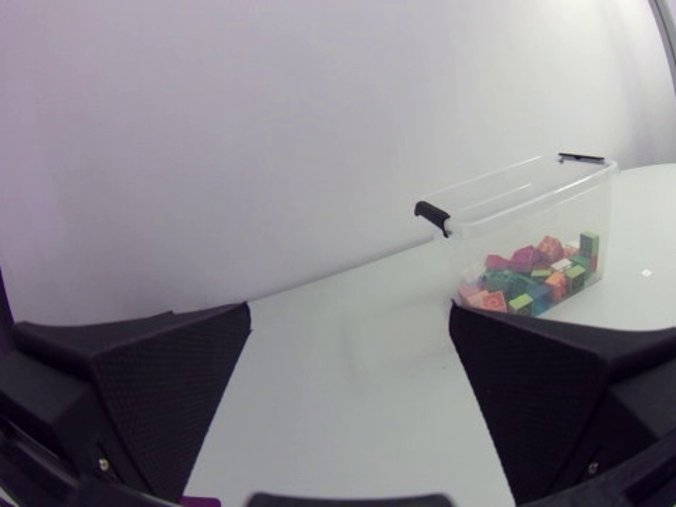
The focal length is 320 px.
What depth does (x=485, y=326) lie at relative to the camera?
86mm

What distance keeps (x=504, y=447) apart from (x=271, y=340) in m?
0.57

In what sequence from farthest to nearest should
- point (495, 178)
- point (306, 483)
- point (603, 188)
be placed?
point (495, 178) → point (603, 188) → point (306, 483)

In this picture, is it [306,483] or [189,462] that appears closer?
[189,462]

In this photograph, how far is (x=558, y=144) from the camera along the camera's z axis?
0.71m

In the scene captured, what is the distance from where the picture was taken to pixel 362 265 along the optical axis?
2.564 feet

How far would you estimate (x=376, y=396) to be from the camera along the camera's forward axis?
37.7 centimetres

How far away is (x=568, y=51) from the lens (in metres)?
0.61

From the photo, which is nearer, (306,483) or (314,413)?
(306,483)

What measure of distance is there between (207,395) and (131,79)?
86.4cm

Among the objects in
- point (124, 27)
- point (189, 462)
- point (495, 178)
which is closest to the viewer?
point (189, 462)

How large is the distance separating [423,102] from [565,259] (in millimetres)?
497

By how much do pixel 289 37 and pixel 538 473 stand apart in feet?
2.59

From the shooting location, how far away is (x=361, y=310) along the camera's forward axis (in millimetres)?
590

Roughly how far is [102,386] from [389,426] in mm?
346

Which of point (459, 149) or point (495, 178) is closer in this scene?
point (495, 178)

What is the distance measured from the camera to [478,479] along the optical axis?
0.22 metres

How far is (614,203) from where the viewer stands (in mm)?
542

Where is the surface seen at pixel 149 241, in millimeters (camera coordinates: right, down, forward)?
(-505, -24, 752)

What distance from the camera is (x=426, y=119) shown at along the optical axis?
2.234 ft

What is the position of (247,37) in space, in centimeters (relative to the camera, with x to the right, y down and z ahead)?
(-21.7, -49.4, 59.4)

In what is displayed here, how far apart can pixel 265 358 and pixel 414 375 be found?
0.28 metres

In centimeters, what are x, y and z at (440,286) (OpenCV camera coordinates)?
(18.7, 6.3, 56.4)
